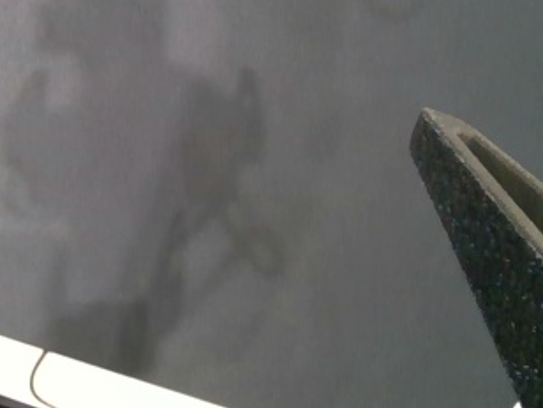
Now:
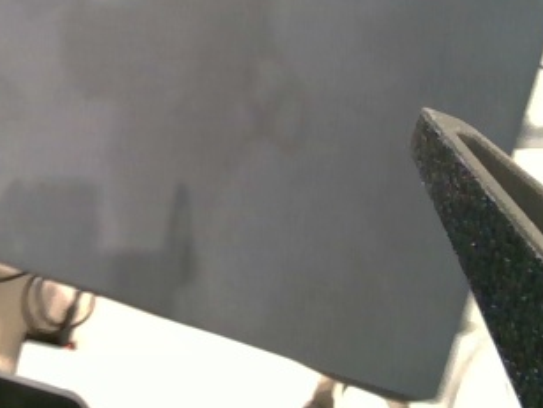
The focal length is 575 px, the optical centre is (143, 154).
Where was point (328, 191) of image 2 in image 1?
[382, 284]
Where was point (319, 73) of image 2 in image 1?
[396, 153]
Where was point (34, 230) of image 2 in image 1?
[46, 313]
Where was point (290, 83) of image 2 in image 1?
[356, 165]
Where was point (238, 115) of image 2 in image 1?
[288, 200]
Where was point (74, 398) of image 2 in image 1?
out of view
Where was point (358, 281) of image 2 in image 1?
[399, 373]
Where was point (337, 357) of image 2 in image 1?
out of view
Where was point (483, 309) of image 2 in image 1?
on the gripper
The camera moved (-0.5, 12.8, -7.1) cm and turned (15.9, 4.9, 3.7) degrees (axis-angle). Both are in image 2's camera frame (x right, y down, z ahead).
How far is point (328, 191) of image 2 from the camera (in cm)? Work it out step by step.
In image 1: (382, 284)
Lens distortion: small
Corrected for the turn = (382, 284) rotated by (-15.9, -4.9, -3.7) degrees = (361, 444)
Shift in y = 444 - 191 = 253 px
Pixels from centre = 444 - 154 = 290 px
Depth = (focal length * move down - pixels from centre * move ahead) / shift = (575 * 12.8 - 290 * (-7.1)) / 253 = (7360 - (-2059)) / 253 = 9419 / 253 = 37.2 cm
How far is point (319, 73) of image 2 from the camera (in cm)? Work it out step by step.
In image 1: (396, 153)
Lens distortion: small
Corrected for the turn = (396, 153) rotated by (-15.9, -4.9, -3.7) degrees = (351, 299)
Shift in y = 299 - 73 = 226 px
Pixels from centre = 299 - 154 = 145 px
Depth = (focal length * move down - pixels from centre * move ahead) / shift = (575 * 12.8 - 145 * (-7.1)) / 226 = (7360 - (-1029.5)) / 226 = 8389.5 / 226 = 37.1 cm
